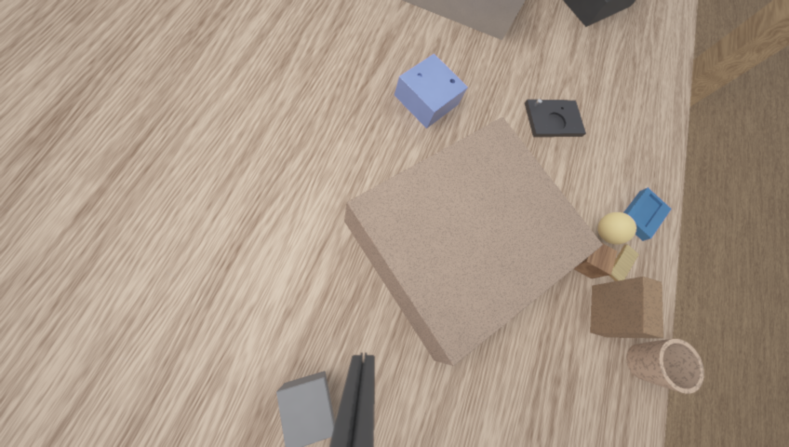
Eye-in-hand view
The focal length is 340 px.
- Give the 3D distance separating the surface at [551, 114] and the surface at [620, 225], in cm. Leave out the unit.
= 19.3
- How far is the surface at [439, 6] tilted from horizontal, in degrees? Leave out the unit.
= 90
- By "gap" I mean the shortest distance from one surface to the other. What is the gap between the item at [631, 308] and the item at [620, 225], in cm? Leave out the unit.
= 5.8
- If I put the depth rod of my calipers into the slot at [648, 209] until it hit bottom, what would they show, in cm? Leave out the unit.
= 0.5
